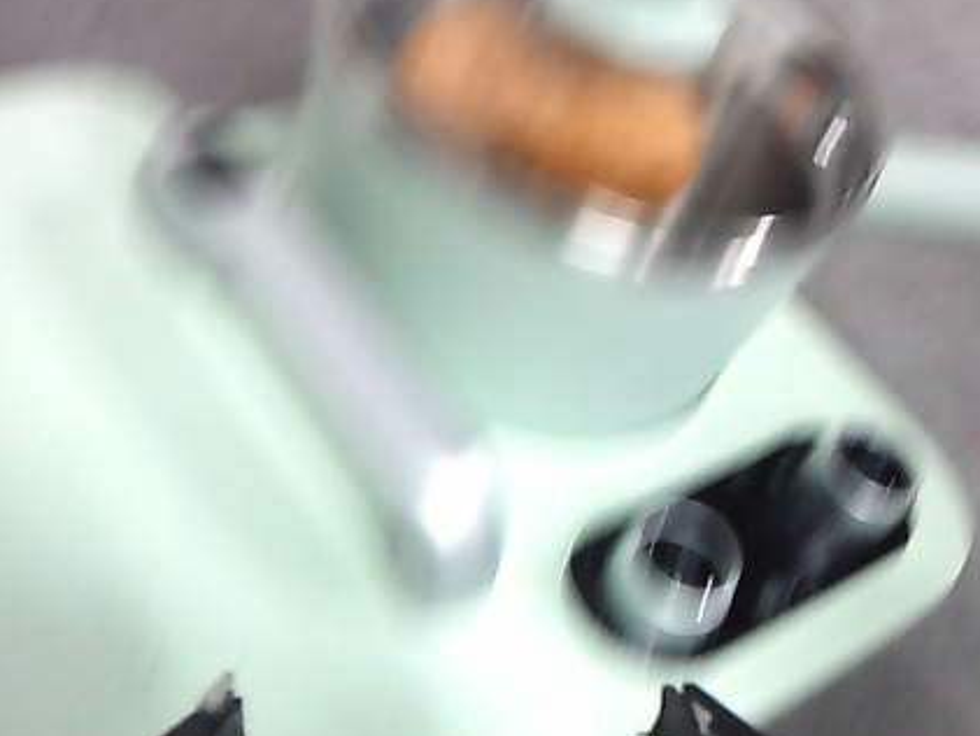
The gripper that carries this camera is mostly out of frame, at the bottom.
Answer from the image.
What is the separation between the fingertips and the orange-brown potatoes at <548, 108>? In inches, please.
8.1 in
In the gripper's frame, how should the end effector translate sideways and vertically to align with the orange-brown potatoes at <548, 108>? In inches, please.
right 0.9 in and up 2.5 in
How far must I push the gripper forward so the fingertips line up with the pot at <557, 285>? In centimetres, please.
15.4 cm
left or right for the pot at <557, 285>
right
